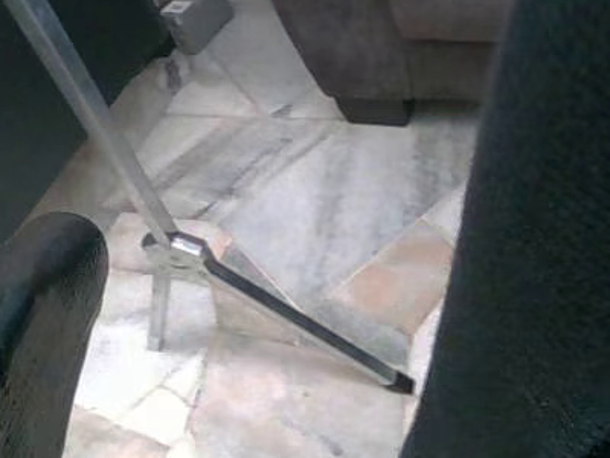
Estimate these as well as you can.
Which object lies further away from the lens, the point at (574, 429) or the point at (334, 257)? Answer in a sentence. The point at (334, 257), it's more distant.
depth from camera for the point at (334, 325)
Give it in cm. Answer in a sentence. The depth is 87.0 centimetres.
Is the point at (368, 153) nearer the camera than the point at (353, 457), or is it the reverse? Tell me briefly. the point at (353, 457)
